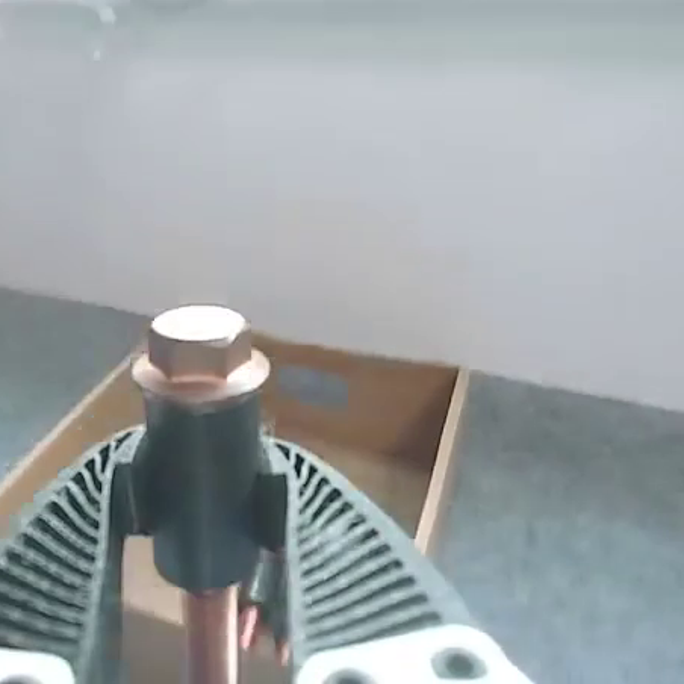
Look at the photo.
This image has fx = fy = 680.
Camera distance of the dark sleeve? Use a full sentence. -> The range from the camera to the dark sleeve is 11 cm.
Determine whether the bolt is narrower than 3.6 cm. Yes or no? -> yes
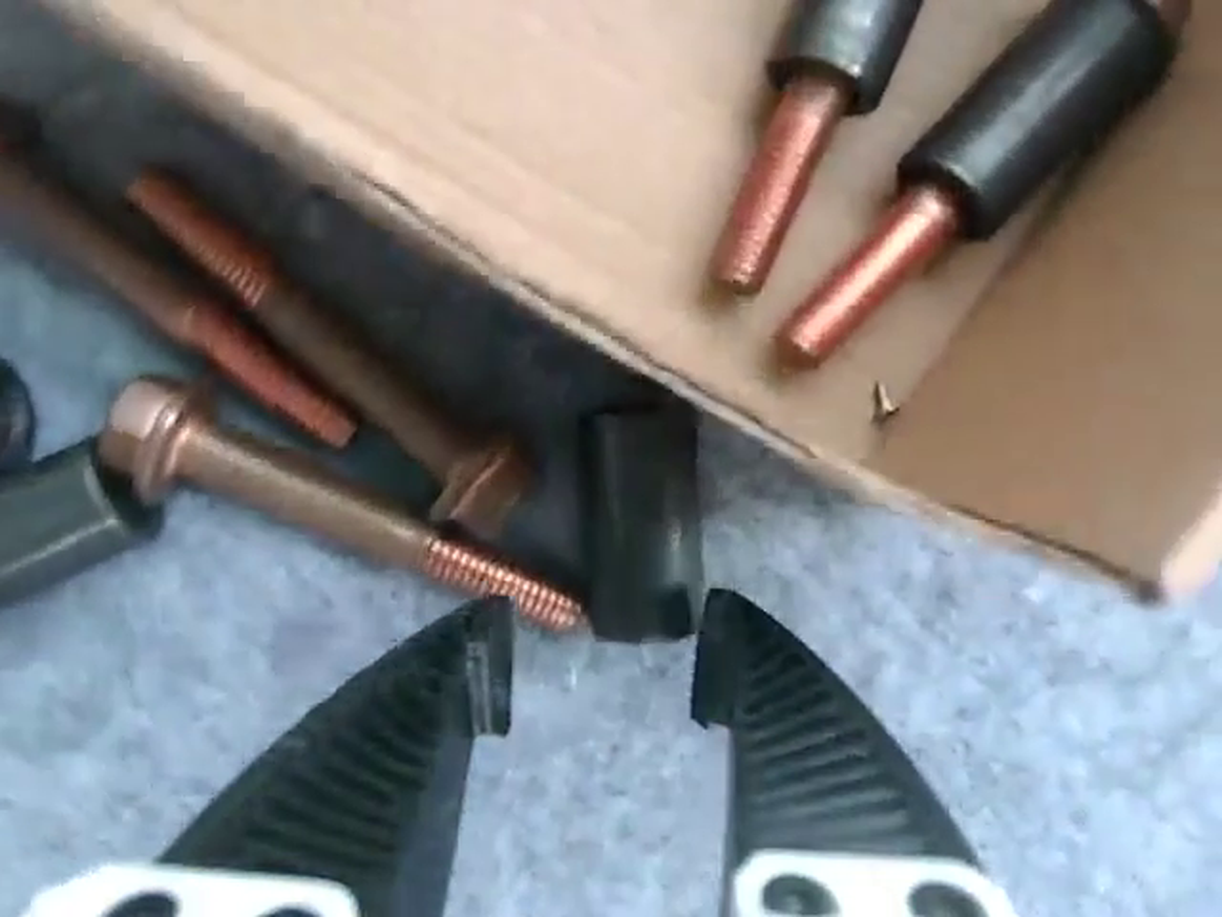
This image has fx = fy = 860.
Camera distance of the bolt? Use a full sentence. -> The range from the camera to the bolt is 13 cm.
